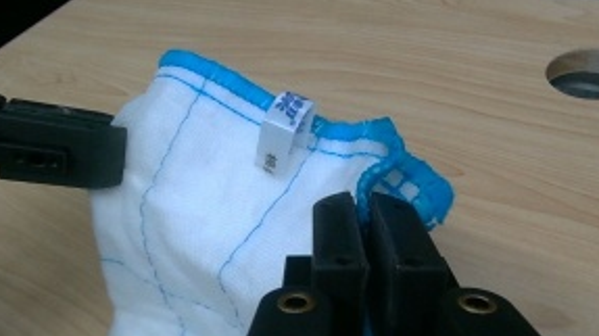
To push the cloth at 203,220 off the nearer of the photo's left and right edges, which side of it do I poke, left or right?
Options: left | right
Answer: right
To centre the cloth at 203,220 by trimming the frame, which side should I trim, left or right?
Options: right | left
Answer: right
